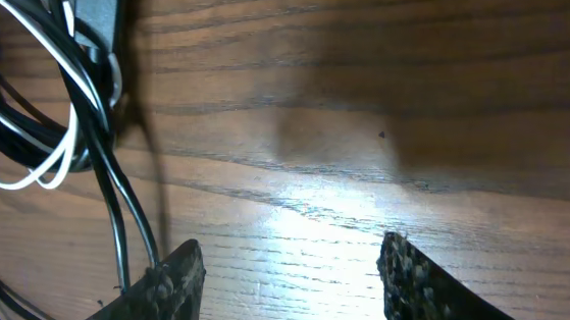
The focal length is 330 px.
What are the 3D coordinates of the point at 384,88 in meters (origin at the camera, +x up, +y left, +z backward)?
(0.024, -0.033, -0.109)

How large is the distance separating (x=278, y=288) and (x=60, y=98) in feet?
0.437

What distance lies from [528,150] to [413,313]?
0.212ft

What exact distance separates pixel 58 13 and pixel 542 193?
7.13 inches

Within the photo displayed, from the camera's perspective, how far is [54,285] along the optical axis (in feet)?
0.640

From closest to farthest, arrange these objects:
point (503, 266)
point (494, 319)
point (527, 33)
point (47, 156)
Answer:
point (494, 319) → point (527, 33) → point (503, 266) → point (47, 156)

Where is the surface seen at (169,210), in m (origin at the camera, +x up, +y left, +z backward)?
(-0.023, 0.053, -0.152)

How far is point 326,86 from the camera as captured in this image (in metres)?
0.114

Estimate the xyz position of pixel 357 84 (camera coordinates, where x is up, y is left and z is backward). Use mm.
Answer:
(26, -24, -111)

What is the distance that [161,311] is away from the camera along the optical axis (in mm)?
68

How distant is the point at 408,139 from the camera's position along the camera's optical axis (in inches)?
4.39

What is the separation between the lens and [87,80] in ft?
0.407

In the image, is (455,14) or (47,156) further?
(47,156)

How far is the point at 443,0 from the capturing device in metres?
0.097

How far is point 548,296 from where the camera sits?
0.113 m

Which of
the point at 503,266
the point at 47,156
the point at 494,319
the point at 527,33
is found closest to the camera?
the point at 494,319

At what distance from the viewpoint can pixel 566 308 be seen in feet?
0.367

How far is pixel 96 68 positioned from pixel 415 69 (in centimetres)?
11.7

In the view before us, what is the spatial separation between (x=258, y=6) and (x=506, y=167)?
0.320ft

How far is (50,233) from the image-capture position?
7.19 inches

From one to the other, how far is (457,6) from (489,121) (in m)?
0.036

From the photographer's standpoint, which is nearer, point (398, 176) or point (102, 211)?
point (398, 176)
